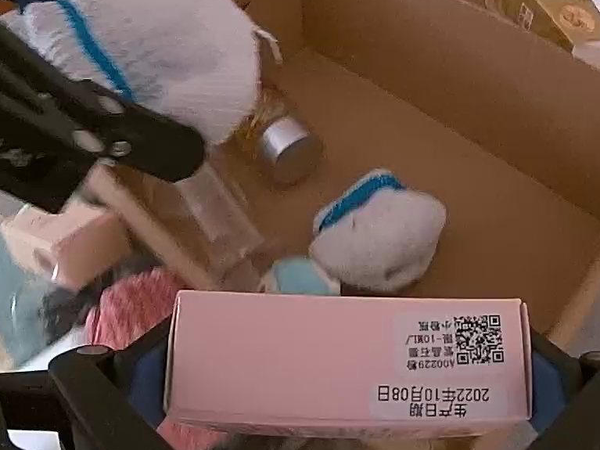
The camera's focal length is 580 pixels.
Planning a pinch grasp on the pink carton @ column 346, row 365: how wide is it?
~0.028 meters
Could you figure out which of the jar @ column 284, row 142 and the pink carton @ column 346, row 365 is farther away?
The jar
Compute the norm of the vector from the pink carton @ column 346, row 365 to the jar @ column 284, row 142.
~0.253 meters
